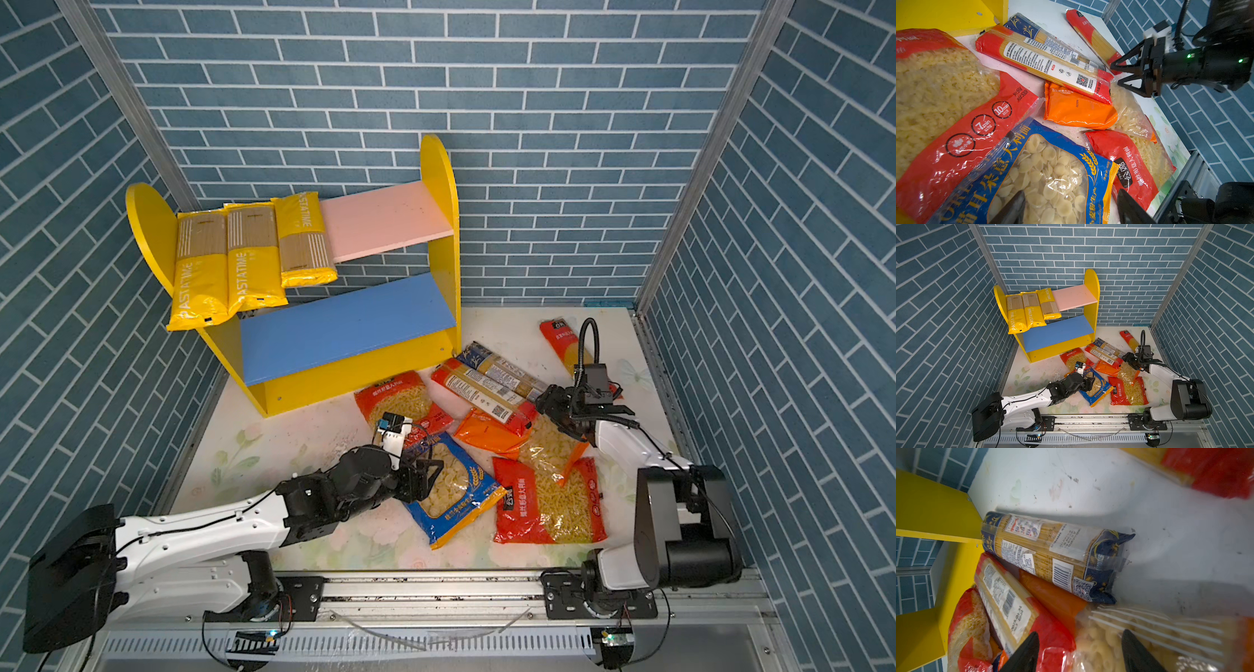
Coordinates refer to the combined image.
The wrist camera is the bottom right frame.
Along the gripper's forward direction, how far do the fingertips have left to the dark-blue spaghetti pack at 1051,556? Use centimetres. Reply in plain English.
The gripper's remaining advance to be level with the dark-blue spaghetti pack at 1051,556 is 7.1 cm.
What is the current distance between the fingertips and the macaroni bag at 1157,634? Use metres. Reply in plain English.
The macaroni bag at 1157,634 sits 0.055 m from the gripper's fingertips.
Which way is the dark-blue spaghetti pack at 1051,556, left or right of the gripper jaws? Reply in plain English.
The dark-blue spaghetti pack at 1051,556 is positioned to the gripper's left.
